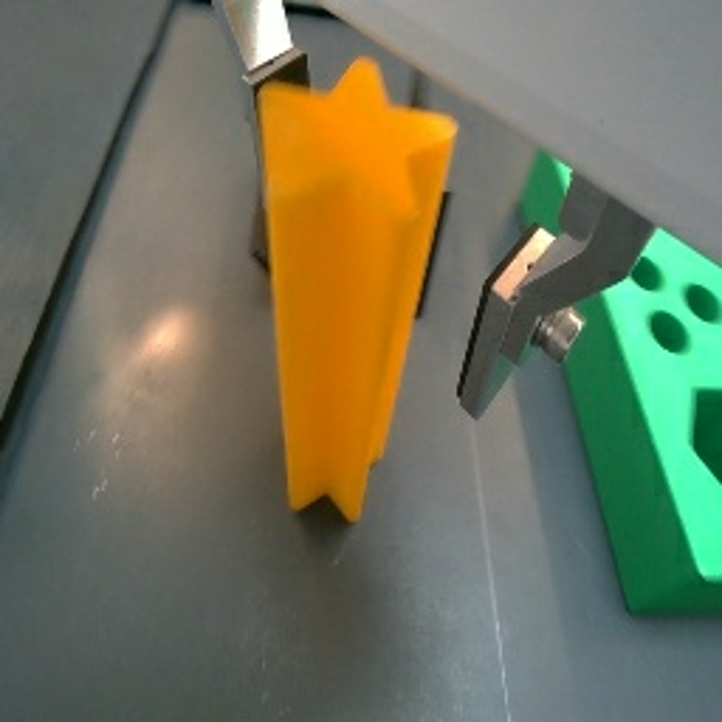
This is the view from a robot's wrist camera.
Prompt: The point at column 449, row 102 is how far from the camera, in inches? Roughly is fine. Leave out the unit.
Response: 15

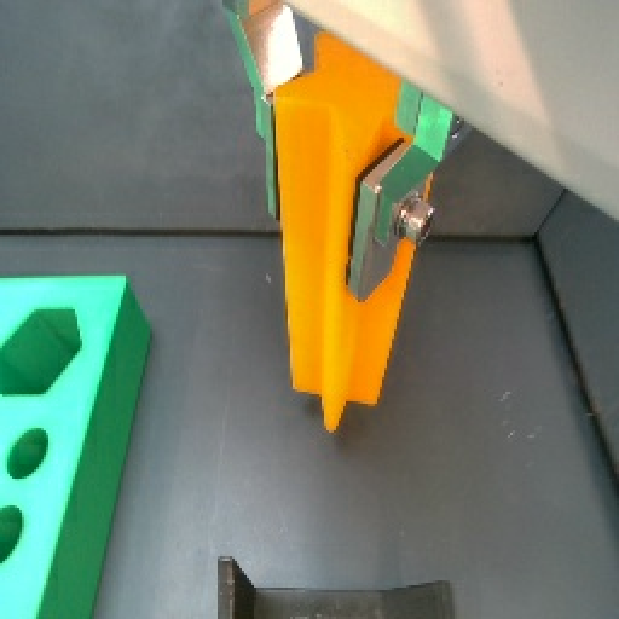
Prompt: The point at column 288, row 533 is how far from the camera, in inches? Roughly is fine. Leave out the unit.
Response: 9

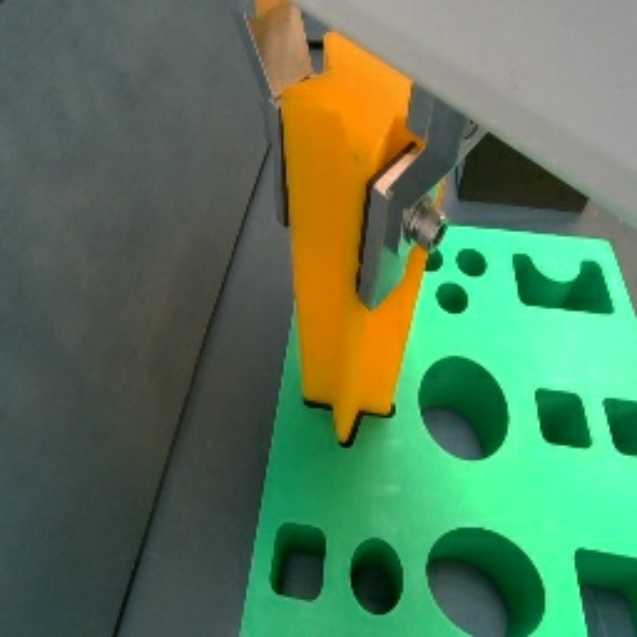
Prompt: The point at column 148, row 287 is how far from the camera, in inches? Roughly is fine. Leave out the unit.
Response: 12

